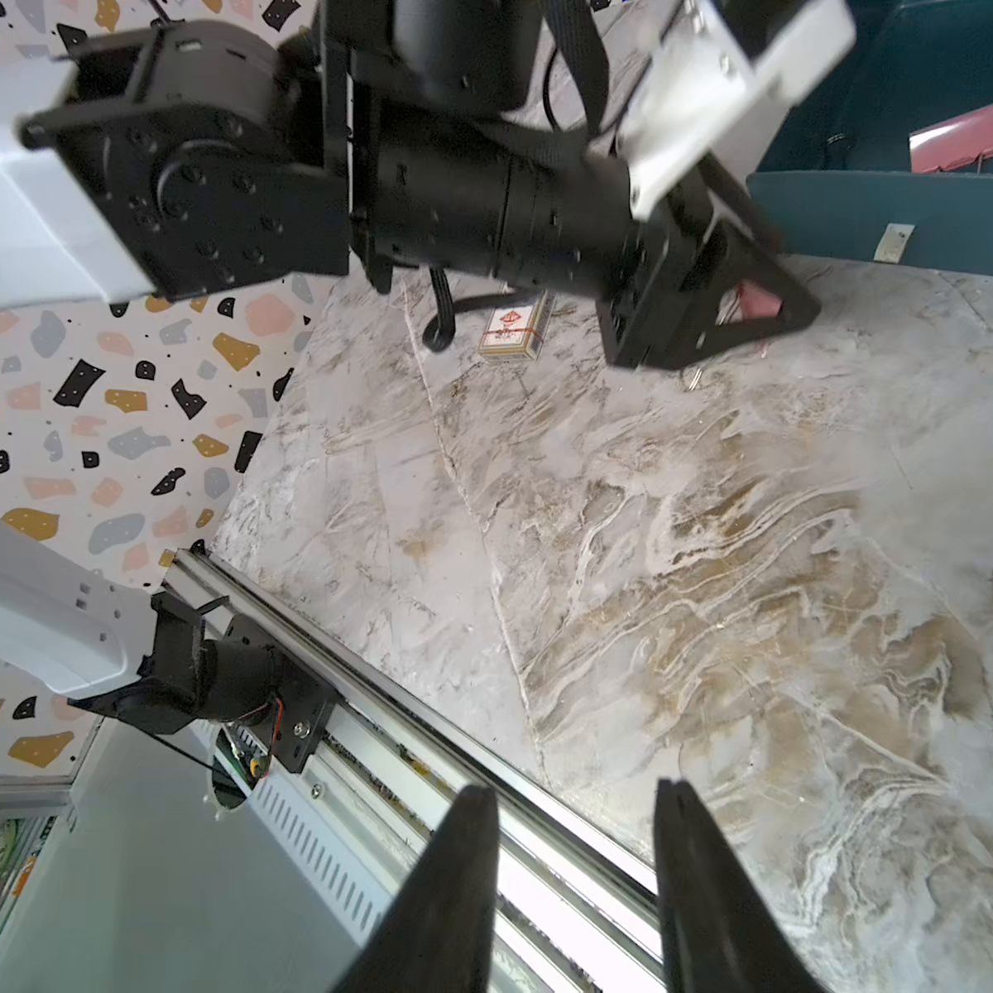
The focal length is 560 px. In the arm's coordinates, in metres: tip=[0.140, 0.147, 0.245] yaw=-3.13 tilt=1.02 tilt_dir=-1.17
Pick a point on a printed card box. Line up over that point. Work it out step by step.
Printed card box: pixel (513, 332)
Where the gripper would land: (831, 791)
Gap right in the image ≈ -0.200 m
Gap up in the image ≈ 0.335 m
Image right, in the arm's axes = (cos(yaw), sin(yaw)) = (cos(-3.13), sin(-3.13)) = (-1.000, -0.012)
Image up, in the arm's axes = (-sin(yaw), cos(yaw)) = (0.012, -1.000)
Move = gap right * image right + gap up * image up = -0.200 * (-1.000, -0.012) + 0.335 * (0.012, -1.000) = (0.204, -0.333) m
New position = tip + move = (0.140, 0.147) + (0.204, -0.333) = (0.344, -0.186) m
Distance to move = sqrt(0.204^2 + (-0.333)^2) = 0.391 m
Lined up already (within 0.02 m)? 0.391 >= 0.02, so no
